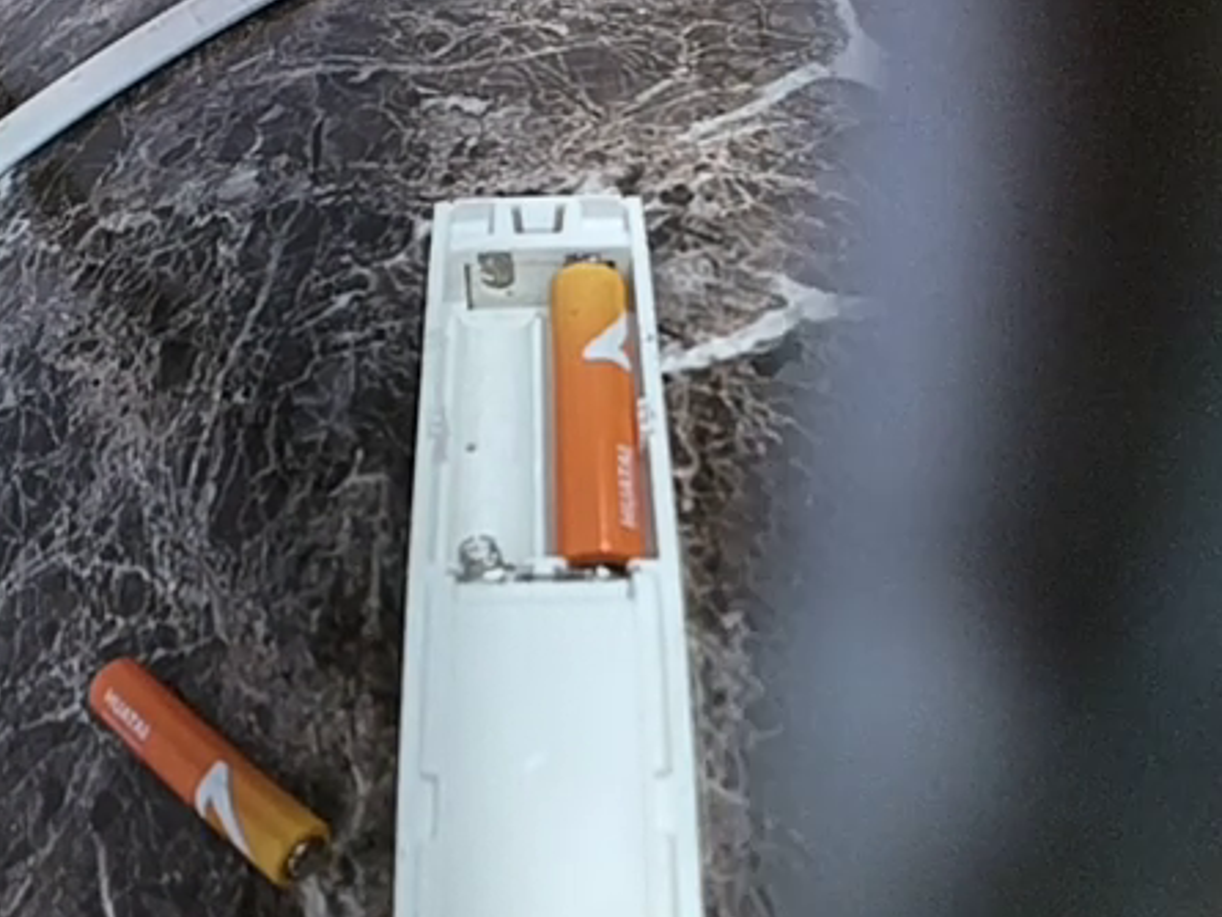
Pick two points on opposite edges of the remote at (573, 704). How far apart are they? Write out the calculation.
Actual size ≈ 2.9 cm
Edges: (402, 704), (690, 704)
Apparent size = 690 − 402 = 288 px
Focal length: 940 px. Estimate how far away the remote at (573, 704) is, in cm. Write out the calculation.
Depth = focal length × actual size ÷ apparent size = 940 × 2.9 ÷ 288 = 9.5 cm
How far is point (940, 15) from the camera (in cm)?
16.5
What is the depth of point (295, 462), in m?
0.148
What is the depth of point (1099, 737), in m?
0.103
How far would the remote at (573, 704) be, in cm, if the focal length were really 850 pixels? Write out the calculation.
Depth = focal length × actual size ÷ apparent size = 850 × 2.9 ÷ 288 = 8.6 cm
